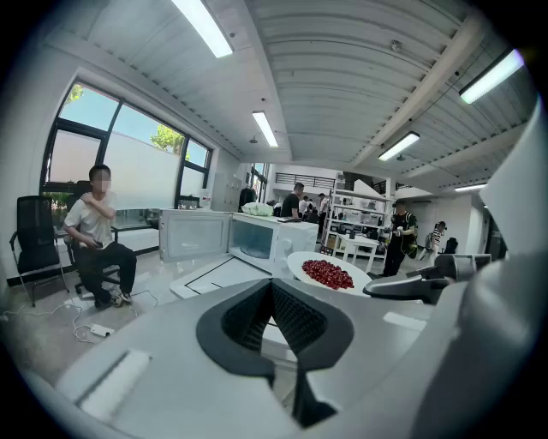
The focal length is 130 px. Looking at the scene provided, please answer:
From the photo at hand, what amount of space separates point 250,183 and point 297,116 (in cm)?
309.4

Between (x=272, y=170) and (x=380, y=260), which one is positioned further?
(x=272, y=170)

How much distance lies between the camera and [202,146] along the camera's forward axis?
9.418 ft

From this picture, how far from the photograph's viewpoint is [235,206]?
3.98 meters

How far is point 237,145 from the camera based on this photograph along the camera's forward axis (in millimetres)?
3586

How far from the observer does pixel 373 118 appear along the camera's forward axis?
1.56 meters

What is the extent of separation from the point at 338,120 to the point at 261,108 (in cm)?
143.1

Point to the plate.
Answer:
[301, 260]

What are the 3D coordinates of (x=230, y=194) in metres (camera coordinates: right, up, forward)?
(-1.186, 0.676, 3.564)

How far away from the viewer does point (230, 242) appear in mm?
723

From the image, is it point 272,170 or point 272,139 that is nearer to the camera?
point 272,139

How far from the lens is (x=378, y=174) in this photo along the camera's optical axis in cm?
335.6

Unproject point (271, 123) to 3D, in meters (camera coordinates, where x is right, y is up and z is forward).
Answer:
(-0.009, 1.991, 2.387)

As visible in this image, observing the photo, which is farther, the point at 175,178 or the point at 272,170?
the point at 272,170

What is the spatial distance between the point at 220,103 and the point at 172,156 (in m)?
1.48

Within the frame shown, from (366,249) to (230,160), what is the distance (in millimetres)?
4859

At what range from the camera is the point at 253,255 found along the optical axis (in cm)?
66.4

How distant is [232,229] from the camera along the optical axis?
721mm
